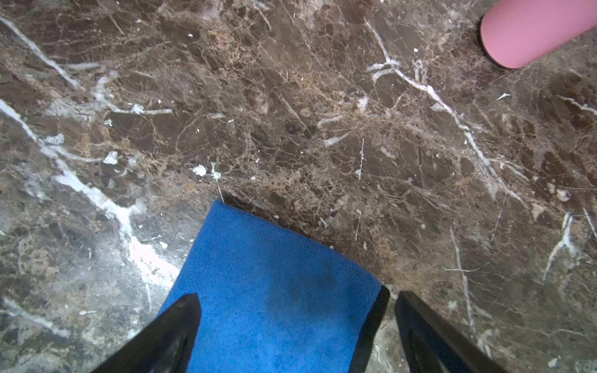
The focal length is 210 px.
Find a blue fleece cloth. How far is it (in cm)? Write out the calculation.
Location: (287, 297)
Edge pixels: (178, 276), (354, 348)
Size in pixels = √((354 - 178)² + (348 - 276)²) = 190 px
True size ≈ 13.3 cm
Depth = focal length · true size / size in pixels = 210 · 13.3 / 190 = 14.7 cm
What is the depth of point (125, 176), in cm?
15.6
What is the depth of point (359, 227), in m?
0.178
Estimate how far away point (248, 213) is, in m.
0.167
